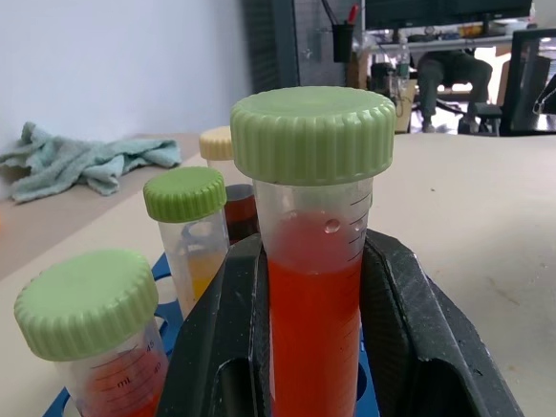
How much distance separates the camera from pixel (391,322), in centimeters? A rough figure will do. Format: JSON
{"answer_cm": 7}
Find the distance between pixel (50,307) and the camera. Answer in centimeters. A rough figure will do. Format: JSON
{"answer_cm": 9}
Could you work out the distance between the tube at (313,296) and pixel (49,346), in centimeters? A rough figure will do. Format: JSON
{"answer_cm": 7}
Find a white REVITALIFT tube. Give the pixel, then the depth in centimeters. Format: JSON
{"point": null, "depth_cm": null}
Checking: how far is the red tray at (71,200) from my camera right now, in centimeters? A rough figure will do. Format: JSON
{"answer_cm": null}
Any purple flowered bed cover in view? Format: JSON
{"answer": false}
